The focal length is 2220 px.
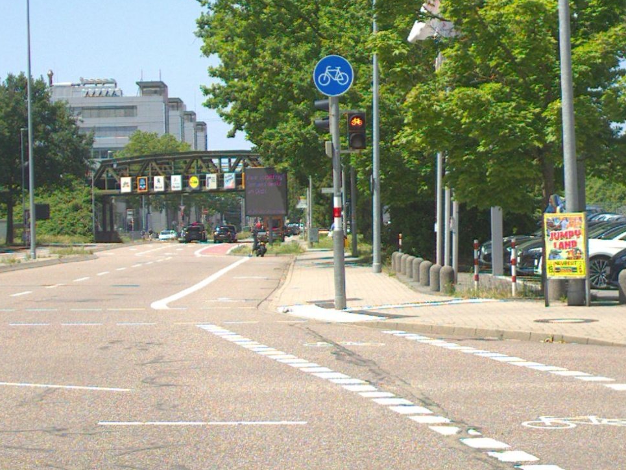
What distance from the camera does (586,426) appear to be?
1464 cm

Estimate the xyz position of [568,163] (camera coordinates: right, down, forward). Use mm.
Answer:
(3959, -1093, 34410)

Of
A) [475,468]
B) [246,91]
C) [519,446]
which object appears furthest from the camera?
[246,91]

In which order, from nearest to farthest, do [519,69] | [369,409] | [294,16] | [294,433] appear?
[294,433] → [369,409] → [519,69] → [294,16]

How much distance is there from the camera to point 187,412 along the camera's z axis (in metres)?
15.8

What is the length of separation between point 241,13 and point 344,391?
169 ft

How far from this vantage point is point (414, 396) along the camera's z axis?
17.1 metres

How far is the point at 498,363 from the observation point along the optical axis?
20.6 meters

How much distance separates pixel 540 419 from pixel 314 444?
2.03 metres

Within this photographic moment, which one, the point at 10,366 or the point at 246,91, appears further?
the point at 246,91

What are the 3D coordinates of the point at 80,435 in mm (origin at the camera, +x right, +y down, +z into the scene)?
(-1489, 1278, 14277)

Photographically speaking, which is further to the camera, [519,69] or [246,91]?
[246,91]

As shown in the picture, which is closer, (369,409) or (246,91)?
(369,409)

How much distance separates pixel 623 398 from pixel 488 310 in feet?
43.1

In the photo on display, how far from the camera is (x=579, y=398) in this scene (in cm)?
1672

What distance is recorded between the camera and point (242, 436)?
14.2 m

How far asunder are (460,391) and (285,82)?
49.9 m

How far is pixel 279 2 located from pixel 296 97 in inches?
116

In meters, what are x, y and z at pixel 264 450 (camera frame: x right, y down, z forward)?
(-0.29, 1.29, 13.47)

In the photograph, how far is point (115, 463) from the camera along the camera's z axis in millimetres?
12866

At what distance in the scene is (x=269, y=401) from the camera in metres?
16.8

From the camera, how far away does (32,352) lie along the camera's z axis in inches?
909

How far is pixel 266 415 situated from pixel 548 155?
19.9m
